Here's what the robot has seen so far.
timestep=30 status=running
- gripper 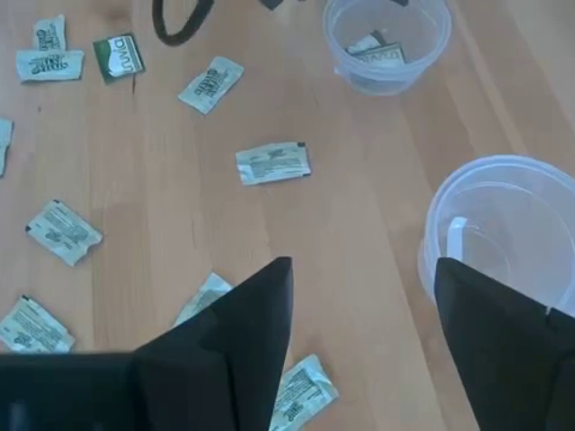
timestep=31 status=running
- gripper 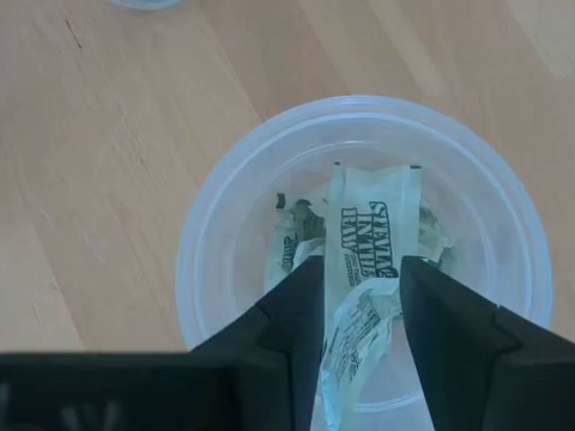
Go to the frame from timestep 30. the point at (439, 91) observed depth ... 34.9 cm
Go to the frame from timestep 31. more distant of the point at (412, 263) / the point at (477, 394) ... the point at (412, 263)
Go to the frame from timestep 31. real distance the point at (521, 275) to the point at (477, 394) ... 6.0 cm
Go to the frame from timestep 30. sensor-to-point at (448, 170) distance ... 32.1 cm
